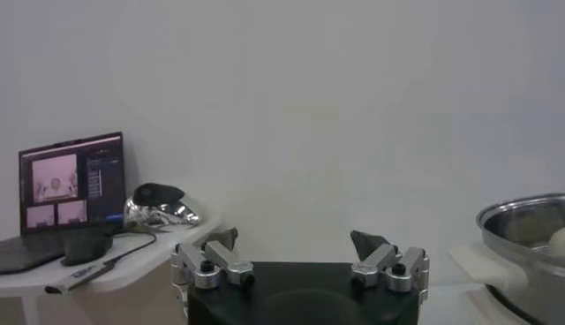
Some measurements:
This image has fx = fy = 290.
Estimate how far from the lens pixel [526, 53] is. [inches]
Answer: It's about 22.4 inches away.
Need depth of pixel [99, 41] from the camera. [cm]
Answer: Depth: 78.2 centimetres.
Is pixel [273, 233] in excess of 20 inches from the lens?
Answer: Yes.
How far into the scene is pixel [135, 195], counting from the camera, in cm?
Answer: About 68.2 centimetres.
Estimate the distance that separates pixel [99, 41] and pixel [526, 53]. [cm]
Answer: Estimated: 101.2 centimetres.
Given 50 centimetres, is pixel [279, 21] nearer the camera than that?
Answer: No.
